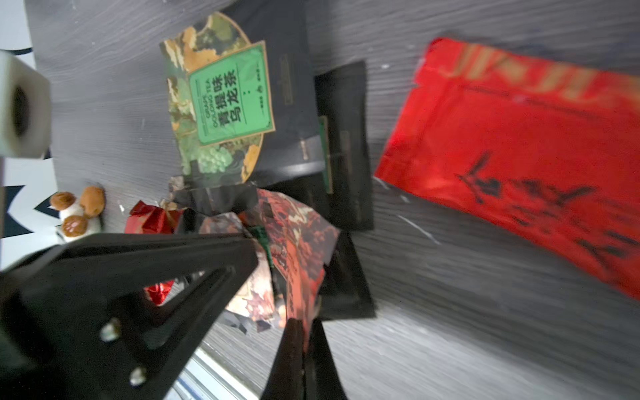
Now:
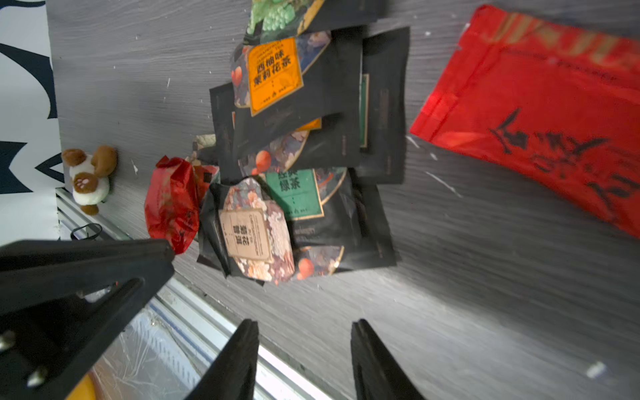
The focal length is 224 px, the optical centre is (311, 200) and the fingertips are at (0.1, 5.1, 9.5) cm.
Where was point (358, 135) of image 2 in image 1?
[323, 183]
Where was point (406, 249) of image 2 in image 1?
[385, 298]
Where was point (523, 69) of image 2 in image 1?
[489, 107]
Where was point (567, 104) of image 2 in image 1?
[542, 147]
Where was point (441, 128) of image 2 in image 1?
[406, 172]
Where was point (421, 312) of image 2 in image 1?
[409, 368]
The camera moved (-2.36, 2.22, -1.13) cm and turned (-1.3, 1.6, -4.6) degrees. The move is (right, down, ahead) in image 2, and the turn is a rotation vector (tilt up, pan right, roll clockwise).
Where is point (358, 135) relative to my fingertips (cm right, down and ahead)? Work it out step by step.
Match in image 1: (323, 183)
Lens distortion: small
Without the rotation = (323, 183) rotated by (1.3, -1.6, 4.6) degrees = (318, 179)
Shift in y = 179 - 135 = 44 px
Pixels from centre = 179 - 200 = -21 px
Depth = (focal length * move down - pixels from centre * move ahead) / shift = (224 * 2.22 - (-21) * (-1.13)) / 44 = (497.28 - 23.73) / 44 = 473.55 / 44 = 10.8 cm
Right of the camera = (x - centre x) * depth / focal length = (358 - 311) * 10.8 / 224 = 2.3 cm
Down from the camera = (y - centre y) * depth / focal length = (135 - 200) * 10.8 / 224 = -3.1 cm
From the fingertips = (right, down, depth) - fingertips = (2.3, -3.1, 10.8) - (0.1, 5.1, 9.5) = (2.2, -8.2, 1.3) cm
Is that point where the fingertips would close? no
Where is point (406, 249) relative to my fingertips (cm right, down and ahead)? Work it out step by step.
Match in image 1: (385, 298)
Lens distortion: small
Without the rotation = (385, 298) rotated by (1.3, -1.6, 4.6) degrees = (370, 296)
Shift in y = 296 - 249 = 47 px
Pixels from centre = 296 - 200 = 96 px
Depth = (focal length * move down - pixels from centre * move ahead) / shift = (224 * 2.22 - 96 * (-1.13)) / 47 = (497.28 - (-108.48)) / 47 = 605.76 / 47 = 12.9 cm
Right of the camera: about 5.5 cm
Down from the camera: about 2.6 cm
From the fingertips = (right, down, depth) - fingertips = (5.5, 2.6, 12.9) - (0.1, 5.1, 9.5) = (5.4, -2.5, 3.4) cm
Is that point where the fingertips would close? no
